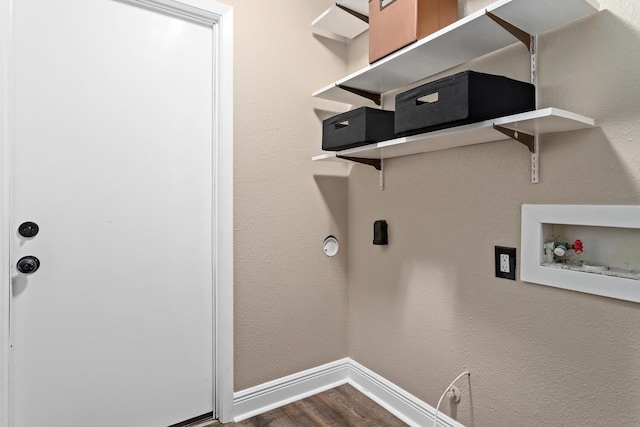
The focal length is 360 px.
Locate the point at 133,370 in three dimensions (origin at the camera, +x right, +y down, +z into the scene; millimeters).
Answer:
(-843, 710, 1636)

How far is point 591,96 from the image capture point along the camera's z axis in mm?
1167

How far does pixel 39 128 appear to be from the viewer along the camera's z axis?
1437 millimetres

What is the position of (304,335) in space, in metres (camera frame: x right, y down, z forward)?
(-0.09, 0.70, 2.07)

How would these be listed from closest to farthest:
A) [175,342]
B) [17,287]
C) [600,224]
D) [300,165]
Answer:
[600,224] → [17,287] → [175,342] → [300,165]

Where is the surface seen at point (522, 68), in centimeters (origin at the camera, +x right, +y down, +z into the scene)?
(76, -54, 135)

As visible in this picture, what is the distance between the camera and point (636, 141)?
1070mm

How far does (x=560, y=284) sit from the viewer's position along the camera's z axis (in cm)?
122

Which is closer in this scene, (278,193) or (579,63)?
(579,63)

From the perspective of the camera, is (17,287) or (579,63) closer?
(579,63)

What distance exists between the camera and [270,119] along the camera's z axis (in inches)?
76.5

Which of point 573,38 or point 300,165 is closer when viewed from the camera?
point 573,38

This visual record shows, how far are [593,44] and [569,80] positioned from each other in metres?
0.12

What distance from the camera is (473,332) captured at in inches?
60.1

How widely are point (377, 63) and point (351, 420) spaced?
170 cm

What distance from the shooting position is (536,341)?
131 cm

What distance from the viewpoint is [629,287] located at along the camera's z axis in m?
1.07

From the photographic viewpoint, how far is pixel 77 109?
4.93ft

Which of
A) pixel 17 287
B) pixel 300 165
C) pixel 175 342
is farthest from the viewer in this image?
pixel 300 165

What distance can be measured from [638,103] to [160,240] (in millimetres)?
1853

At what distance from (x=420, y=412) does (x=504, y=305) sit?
28.3 inches

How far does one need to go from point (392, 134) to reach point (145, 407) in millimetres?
1685

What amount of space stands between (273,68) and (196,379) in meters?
1.65
